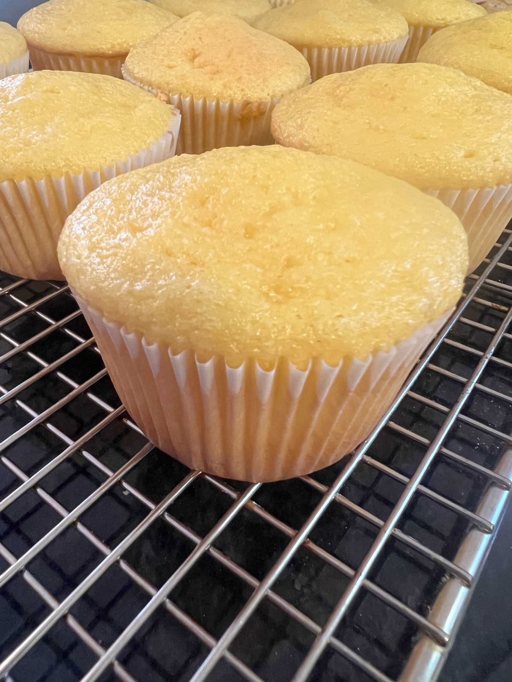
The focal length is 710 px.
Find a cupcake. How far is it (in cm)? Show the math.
Pixel: (261, 301)
Endpoints: (80, 306), (460, 293)
Apparent span = sqrt((460 - 80)^2 + (306 - 293)^2) = 380 px
Actual span ≈ 7.1 cm
Depth = focal length * actual span / apparent span = 710 * 7.1 / 380 = 13.3 cm
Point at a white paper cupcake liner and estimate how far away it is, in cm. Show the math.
Pixel: (252, 403)
Endpoints: (119, 395), (384, 411)
Apparent span = sqrt((384 - 119)^2 + (411 - 395)^2) = 265 px
Actual span ≈ 5.1 cm
Depth = focal length * actual span / apparent span = 710 * 5.1 / 265 = 13.7 cm
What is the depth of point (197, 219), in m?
0.13
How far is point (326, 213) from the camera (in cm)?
13.6
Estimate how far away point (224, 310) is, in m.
0.12
